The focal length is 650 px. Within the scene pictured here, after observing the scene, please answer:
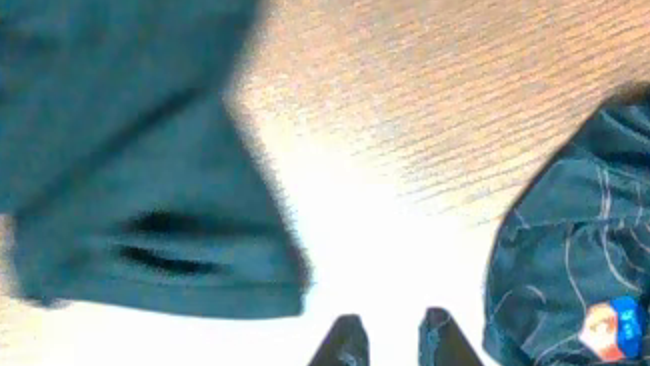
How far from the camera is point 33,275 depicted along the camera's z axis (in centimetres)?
40.7

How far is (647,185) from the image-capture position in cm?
33.5

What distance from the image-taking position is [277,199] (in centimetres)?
37.8

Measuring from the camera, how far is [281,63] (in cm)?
36.6

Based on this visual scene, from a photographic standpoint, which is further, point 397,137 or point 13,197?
point 13,197

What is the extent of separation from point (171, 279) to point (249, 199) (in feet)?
0.218

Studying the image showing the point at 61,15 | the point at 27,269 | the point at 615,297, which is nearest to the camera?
the point at 615,297

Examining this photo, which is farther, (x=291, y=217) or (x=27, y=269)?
(x=27, y=269)

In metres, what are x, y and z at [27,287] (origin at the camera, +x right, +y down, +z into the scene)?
(-0.175, 0.061, 0.409)

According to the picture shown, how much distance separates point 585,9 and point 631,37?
3.0 centimetres

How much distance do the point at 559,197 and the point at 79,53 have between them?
0.929ft

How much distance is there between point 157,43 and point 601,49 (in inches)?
9.80

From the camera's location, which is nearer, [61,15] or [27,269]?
[61,15]

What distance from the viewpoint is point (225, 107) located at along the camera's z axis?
14.74 inches

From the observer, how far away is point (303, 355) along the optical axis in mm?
391

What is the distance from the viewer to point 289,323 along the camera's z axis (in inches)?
15.31

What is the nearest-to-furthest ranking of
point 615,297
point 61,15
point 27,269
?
1. point 615,297
2. point 61,15
3. point 27,269

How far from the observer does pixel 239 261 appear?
0.386 metres

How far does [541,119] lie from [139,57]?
0.230 meters

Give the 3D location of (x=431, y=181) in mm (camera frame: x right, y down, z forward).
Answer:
(60, -1, 364)

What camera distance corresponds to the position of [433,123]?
359mm

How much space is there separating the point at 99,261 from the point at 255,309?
9.6 centimetres

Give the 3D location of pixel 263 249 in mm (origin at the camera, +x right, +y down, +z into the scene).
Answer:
(-34, 37, 383)
